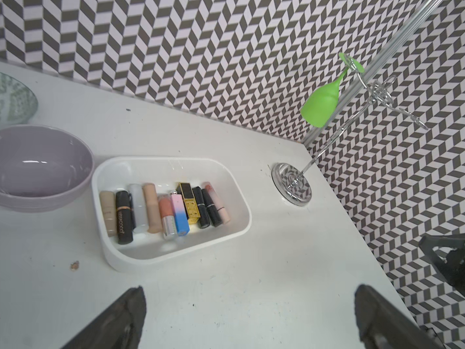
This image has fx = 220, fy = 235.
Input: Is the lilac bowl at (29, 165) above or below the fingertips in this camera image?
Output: The lilac bowl at (29, 165) appears above the fingertips in the camera image.
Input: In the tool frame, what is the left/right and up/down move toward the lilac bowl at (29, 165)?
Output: Aligning the claw with the lilac bowl at (29, 165) in the gripper's own frame takes 31 cm left and 5 cm down.
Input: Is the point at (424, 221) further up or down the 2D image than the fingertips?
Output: In the 2D image, the point at (424, 221) appears further up.
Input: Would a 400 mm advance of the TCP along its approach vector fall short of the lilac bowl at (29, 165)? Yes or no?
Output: No.
